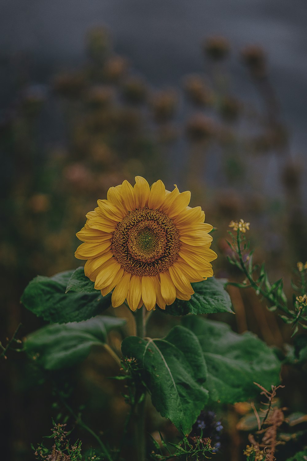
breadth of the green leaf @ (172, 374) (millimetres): 67
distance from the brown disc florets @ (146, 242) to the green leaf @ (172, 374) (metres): 0.14
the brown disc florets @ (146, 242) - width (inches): 3
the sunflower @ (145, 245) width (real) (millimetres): 149
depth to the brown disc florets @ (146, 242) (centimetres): 52
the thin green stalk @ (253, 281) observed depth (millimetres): 543
